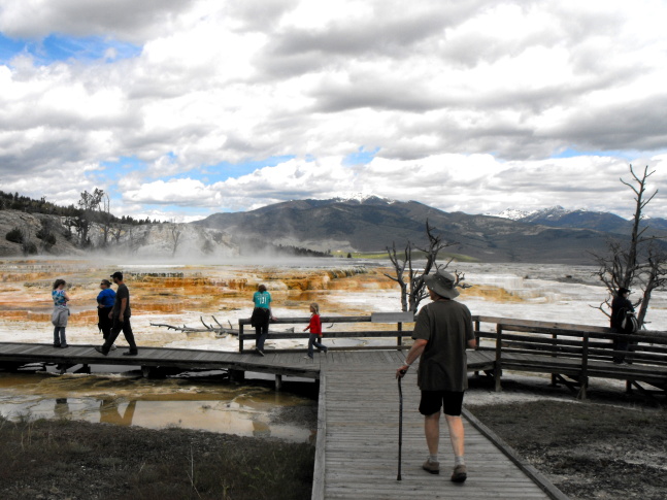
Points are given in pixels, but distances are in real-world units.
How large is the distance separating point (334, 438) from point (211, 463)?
1.71m

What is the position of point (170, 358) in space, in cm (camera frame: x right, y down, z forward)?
(-377, 251, 1294)

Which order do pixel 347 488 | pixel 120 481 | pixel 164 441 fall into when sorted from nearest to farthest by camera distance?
pixel 347 488 < pixel 120 481 < pixel 164 441

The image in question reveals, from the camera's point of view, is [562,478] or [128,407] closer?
[562,478]

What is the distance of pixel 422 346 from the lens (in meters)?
5.36

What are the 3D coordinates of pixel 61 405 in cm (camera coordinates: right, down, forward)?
(-537, 307, 1103)

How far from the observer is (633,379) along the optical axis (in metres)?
11.4

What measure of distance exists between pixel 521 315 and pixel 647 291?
11.6 m

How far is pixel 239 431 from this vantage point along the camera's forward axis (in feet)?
31.9

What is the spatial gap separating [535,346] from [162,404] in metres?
8.09

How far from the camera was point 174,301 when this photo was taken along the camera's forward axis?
31.0 m

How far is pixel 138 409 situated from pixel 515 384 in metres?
8.77

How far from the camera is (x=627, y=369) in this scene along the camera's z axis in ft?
37.3

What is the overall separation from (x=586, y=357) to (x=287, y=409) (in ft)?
20.7

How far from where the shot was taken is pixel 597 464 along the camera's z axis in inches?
305

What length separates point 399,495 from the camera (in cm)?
530

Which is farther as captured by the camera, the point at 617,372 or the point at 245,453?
the point at 617,372

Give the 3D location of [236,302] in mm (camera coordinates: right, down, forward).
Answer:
(-5516, 3000, 31801)

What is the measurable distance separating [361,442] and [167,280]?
115 ft

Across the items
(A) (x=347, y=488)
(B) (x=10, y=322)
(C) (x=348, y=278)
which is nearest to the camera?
(A) (x=347, y=488)

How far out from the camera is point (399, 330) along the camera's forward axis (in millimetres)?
13467

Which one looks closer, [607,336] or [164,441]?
[164,441]

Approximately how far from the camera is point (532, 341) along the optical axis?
12.4 meters
